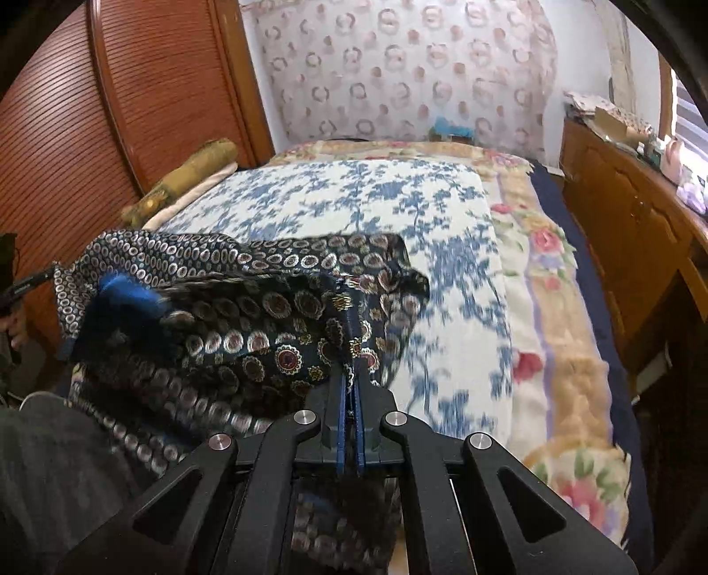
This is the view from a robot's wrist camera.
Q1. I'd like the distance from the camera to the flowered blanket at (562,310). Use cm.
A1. 47.6 cm.

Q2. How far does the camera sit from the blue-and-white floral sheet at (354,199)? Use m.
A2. 0.359 m.

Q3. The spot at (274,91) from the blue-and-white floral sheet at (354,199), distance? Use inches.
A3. 91.6 in.

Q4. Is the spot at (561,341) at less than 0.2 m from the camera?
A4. No.

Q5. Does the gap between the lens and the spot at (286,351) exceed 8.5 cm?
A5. Yes.

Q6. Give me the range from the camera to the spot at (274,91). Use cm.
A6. 186.4 cm.

